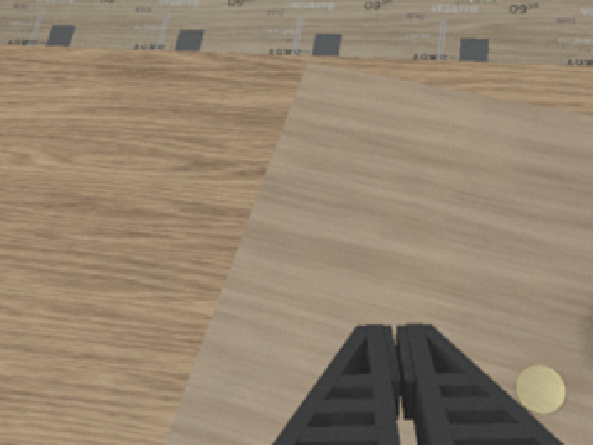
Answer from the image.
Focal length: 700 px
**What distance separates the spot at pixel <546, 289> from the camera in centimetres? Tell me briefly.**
About 33.5 centimeters from the camera.

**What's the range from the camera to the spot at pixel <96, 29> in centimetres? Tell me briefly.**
Looks like 130.3 centimeters.

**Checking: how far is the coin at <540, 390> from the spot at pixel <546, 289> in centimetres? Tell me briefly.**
Estimated: 4.9 centimeters.

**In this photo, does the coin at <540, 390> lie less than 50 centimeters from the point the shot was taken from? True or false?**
true

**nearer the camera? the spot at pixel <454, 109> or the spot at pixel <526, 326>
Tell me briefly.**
The spot at pixel <526, 326> is nearer.

